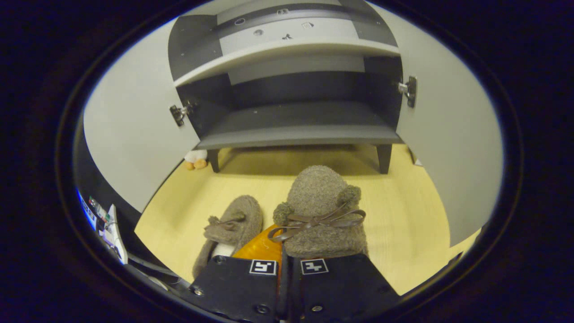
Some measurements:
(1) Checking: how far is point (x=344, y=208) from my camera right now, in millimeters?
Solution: I'd say 113 mm.
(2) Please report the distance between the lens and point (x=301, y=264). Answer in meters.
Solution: Maybe 0.069 m.
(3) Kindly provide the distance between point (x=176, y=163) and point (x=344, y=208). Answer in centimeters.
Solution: It comes to 32.6 cm.
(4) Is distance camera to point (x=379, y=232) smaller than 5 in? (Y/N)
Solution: N.
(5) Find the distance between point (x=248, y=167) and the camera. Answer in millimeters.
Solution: About 403 mm.
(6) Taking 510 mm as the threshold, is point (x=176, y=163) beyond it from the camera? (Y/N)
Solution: N.
